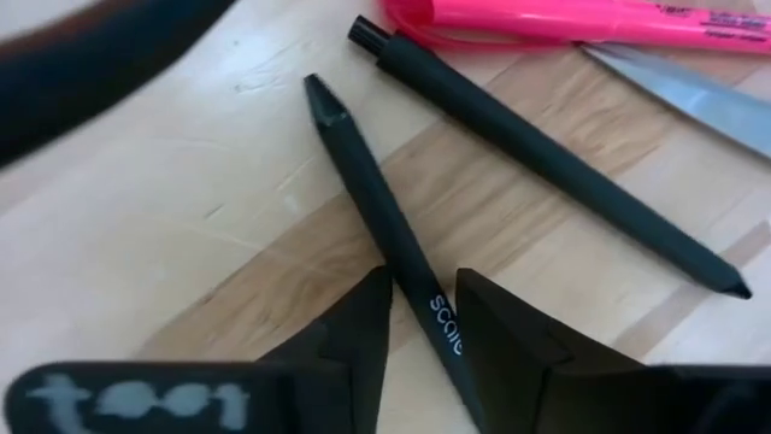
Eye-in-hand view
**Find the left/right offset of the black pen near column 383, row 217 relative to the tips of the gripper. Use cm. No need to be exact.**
left by 1cm

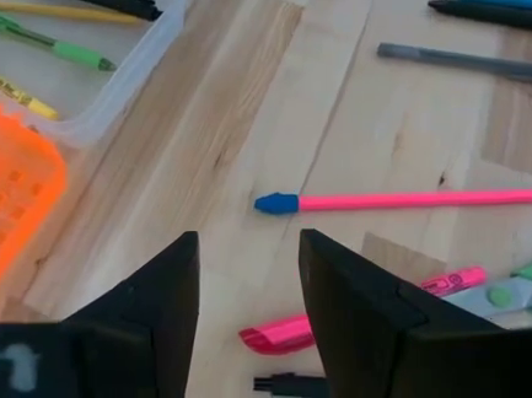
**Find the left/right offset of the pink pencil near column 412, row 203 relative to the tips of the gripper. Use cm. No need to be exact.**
right by 10cm

